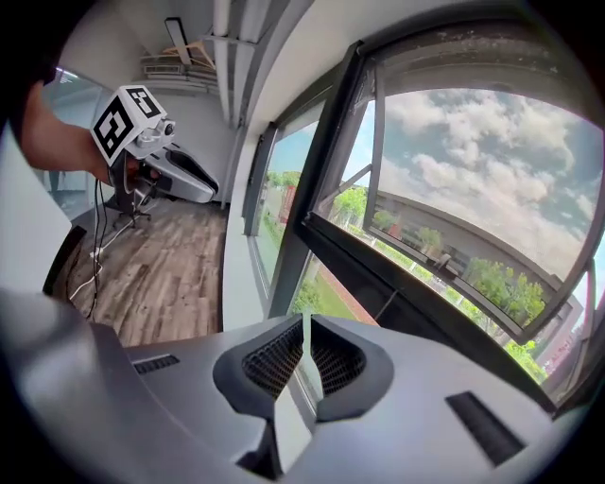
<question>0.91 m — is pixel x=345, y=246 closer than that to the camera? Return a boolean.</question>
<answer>True</answer>
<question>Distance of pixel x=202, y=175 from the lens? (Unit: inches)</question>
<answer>Maybe 6.6 in.</answer>
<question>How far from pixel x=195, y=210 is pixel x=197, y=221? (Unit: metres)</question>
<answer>I'd say 0.671 m.</answer>
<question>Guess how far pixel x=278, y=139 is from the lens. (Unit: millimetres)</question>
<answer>1492 mm.</answer>
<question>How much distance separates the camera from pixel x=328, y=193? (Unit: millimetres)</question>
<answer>Around 493 mm.</answer>
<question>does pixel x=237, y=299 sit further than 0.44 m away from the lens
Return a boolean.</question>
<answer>True</answer>
